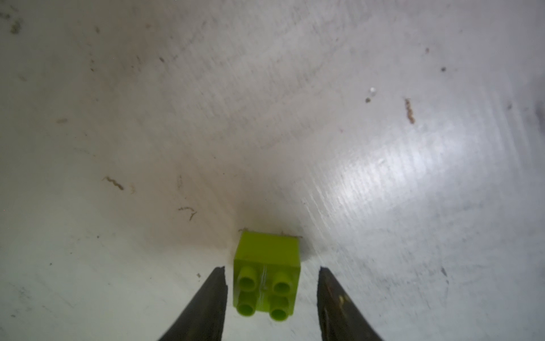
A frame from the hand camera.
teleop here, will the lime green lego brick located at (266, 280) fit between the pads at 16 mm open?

no

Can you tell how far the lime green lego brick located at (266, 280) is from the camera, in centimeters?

8.8 cm

